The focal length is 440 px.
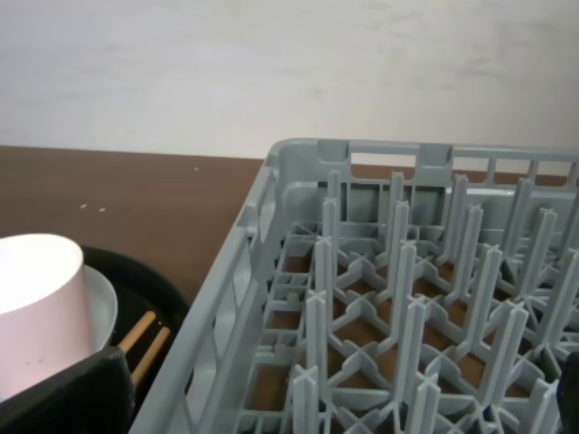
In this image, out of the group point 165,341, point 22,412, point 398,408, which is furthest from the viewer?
point 165,341

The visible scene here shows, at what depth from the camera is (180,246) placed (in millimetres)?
451

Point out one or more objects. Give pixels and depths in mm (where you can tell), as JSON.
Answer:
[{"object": "rack wall", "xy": [247, 266], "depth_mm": 287}, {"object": "pink cup", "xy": [7, 306]}]

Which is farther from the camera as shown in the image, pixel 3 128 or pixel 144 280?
pixel 3 128

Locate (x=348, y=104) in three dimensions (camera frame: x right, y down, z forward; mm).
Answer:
(78, -147, 569)

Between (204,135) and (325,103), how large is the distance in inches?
7.11

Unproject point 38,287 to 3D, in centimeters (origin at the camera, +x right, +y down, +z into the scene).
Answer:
(-16.1, 4.5, 30.5)

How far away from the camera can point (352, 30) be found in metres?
0.52

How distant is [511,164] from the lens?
1.358 ft

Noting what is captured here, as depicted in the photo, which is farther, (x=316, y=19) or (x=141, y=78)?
(x=141, y=78)

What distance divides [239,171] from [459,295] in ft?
1.14

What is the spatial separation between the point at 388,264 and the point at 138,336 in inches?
7.71

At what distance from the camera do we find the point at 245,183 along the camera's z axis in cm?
56.7

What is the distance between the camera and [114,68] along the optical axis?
2.024ft

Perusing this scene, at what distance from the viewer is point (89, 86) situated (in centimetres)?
63.7

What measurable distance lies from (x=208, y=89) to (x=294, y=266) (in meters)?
0.32

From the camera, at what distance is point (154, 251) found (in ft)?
1.45

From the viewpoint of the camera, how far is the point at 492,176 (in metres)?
0.39
